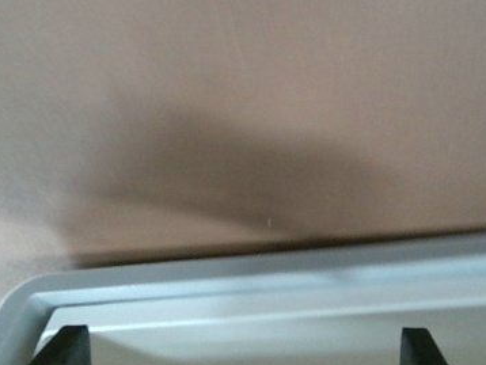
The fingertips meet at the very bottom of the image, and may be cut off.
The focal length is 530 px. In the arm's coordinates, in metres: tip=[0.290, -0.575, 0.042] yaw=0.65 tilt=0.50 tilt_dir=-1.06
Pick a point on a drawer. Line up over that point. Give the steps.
Drawer: pixel (410, 295)
Where the gripper would land: (258, 258)
Error right in the image ~ 0.057 m
Error up in the image ~ -0.007 m
Image right, in the arm's axes = (cos(yaw), sin(yaw)) = (cos(0.65), sin(0.65)) = (0.796, 0.605)
Image up, in the arm's axes = (-sin(yaw), cos(yaw)) = (-0.605, 0.796)
Move = error right * image right + error up * image up = 0.057 * (0.796, 0.605) + (-0.007) * (-0.605, 0.796) = (0.050, 0.029) m
Goal = tip + move = (0.290, -0.575) + (0.050, 0.029) = (0.340, -0.546) m
Length of the move = sqrt(0.050**2 + 0.029**2) = 0.058 m
Lined up to begin with (within 0.02 m)? 0.058 >= 0.02, so no
